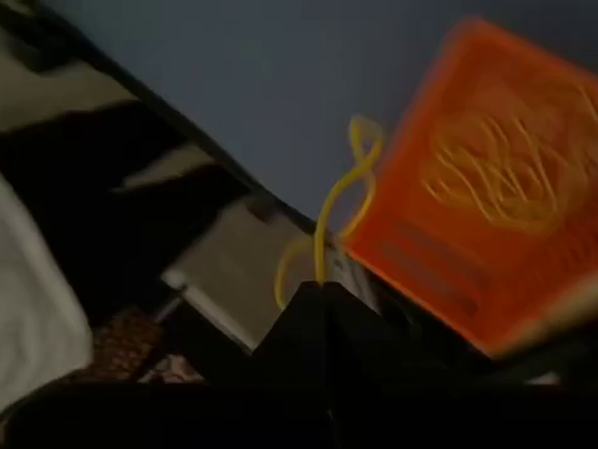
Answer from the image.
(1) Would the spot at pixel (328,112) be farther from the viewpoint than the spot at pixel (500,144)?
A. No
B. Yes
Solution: B
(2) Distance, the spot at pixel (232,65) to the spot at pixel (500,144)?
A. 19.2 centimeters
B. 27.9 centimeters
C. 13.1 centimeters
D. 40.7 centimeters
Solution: A
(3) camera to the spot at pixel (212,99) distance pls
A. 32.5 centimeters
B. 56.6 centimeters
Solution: A
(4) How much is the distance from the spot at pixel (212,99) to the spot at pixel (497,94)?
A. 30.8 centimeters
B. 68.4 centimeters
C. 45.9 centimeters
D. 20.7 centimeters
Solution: D
